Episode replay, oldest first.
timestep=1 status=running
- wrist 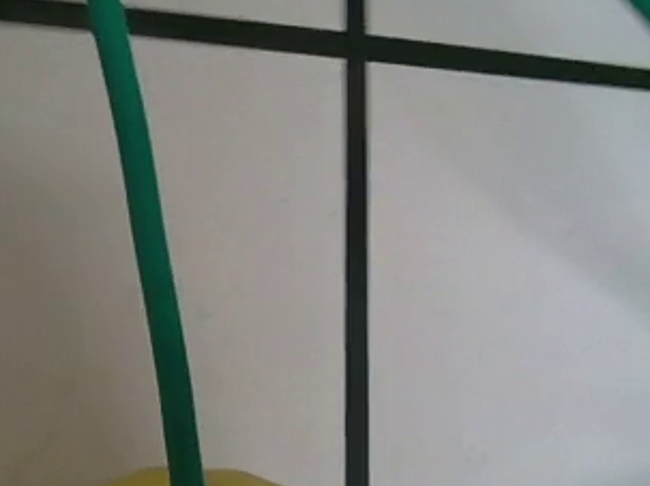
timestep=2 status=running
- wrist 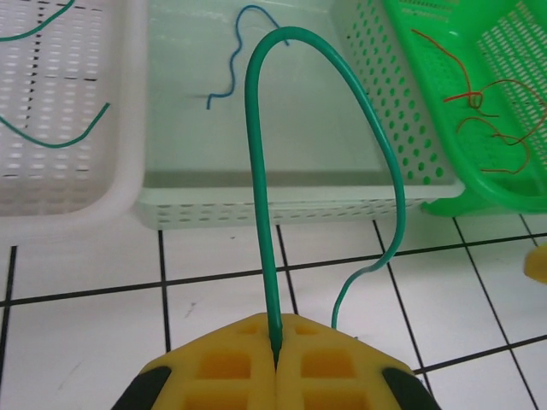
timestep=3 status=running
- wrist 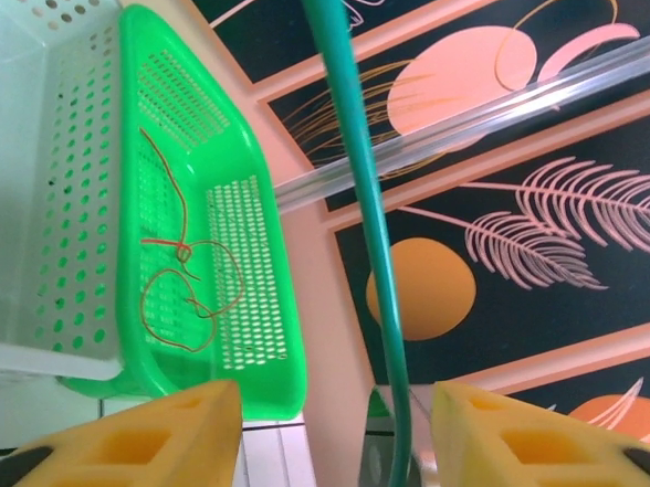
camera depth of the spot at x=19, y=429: 26.5cm
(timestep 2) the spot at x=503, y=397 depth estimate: 28.7cm
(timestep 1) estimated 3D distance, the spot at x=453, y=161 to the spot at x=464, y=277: 1.7cm
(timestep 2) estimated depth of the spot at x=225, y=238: 28.3cm
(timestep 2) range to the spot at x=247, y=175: 31.2cm
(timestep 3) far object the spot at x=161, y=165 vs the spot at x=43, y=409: the spot at x=161, y=165
